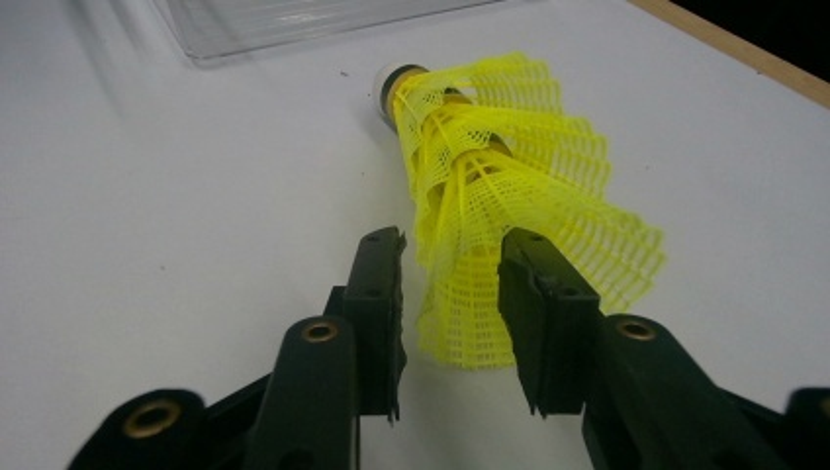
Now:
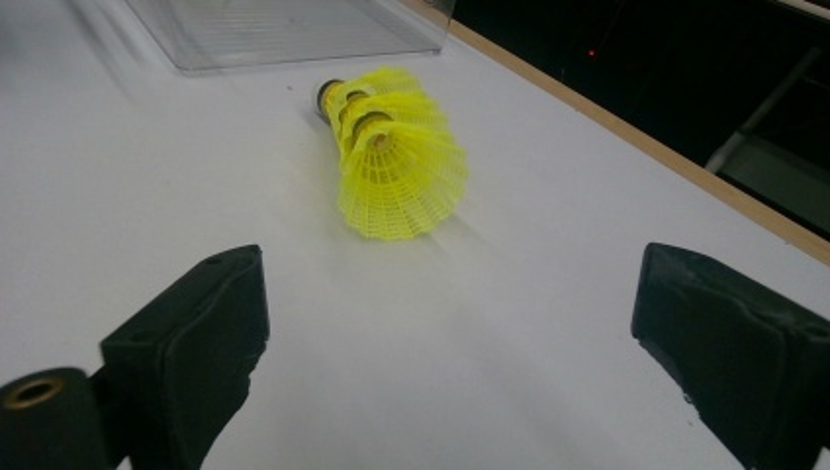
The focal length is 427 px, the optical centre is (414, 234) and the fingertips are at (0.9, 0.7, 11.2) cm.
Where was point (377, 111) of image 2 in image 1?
[486, 134]
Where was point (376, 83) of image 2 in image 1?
[481, 80]
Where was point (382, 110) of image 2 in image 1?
[494, 132]
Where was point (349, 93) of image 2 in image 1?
[435, 90]
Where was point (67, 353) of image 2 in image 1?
out of view
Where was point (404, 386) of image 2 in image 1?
out of view
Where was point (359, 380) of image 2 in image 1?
out of view
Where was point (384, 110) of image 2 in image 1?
[497, 133]
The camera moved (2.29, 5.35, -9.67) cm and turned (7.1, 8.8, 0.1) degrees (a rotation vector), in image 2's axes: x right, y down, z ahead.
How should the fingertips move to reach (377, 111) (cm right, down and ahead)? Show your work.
Match in image 1: (486, 134)
Lens distortion: small
With the camera's turn undone = (486, 134) rotated by (-7.1, -8.8, -0.1) degrees = (419, 190)
Disparity in y = 190 - 111 = 79 px
Pixels from centre = 190 - 234 = -44 px
Depth = (focal length * move down - pixels from centre * move ahead) / disparity = (427 * 5.35 - (-44) * (-9.67)) / 79 = (2284.45 - 425.48) / 79 = 1858.97 / 79 = 23.5 cm
Right of the camera = (x - centre x) * depth / focal length = (377 - 414) * 23.5 / 427 = -2.0 cm
Down from the camera = (y - centre y) * depth / focal length = (111 - 234) * 23.5 / 427 = -6.8 cm
From the fingertips = (right, down, depth) - fingertips = (-2.0, -6.8, 23.5) - (0.9, 0.7, 11.2) = (-2.9, -7.5, 12.3) cm
Would closing now pinch that exact spot? no
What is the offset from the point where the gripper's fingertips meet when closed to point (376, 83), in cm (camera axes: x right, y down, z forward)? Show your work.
Match in image 1: (481, 80)
Lens distortion: small
With the camera's turn undone = (481, 80) rotated by (-7.1, -8.8, -0.1) degrees = (413, 139)
Disparity in y = 139 - 83 = 56 px
Pixels from centre = 139 - 234 = -95 px
Depth = (focal length * move down - pixels from centre * move ahead) / disparity = (427 * 5.35 - (-95) * (-9.67)) / 56 = (2284.45 - 918.65) / 56 = 1365.8 / 56 = 24.4 cm
Right of the camera = (x - centre x) * depth / focal length = (376 - 414) * 24.4 / 427 = -2.2 cm
Down from the camera = (y - centre y) * depth / focal length = (83 - 234) * 24.4 / 427 = -8.6 cm
From the fingertips = (right, down, depth) - fingertips = (-2.2, -8.6, 24.4) - (0.9, 0.7, 11.2) = (-3.1, -9.3, 13.2) cm
Would closing now pinch that exact spot? no
